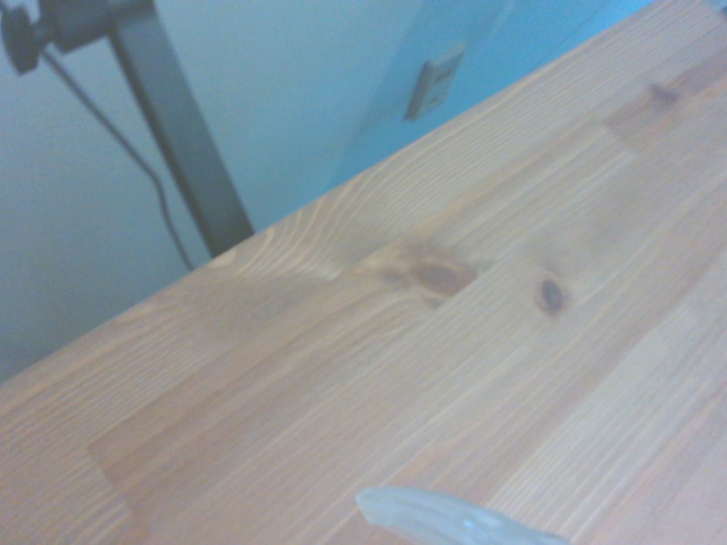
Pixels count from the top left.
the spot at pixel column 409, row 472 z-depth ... 30.2 centimetres
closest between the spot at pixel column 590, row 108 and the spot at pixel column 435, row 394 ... The spot at pixel column 435, row 394
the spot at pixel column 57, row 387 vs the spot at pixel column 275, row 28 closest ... The spot at pixel column 57, row 387
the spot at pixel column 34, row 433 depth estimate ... 27.7 centimetres
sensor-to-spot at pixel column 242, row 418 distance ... 29.8 centimetres
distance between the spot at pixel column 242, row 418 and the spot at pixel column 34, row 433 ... 8.2 centimetres
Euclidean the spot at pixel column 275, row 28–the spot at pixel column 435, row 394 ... 51.6 centimetres
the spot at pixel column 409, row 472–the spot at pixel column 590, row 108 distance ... 27.7 centimetres
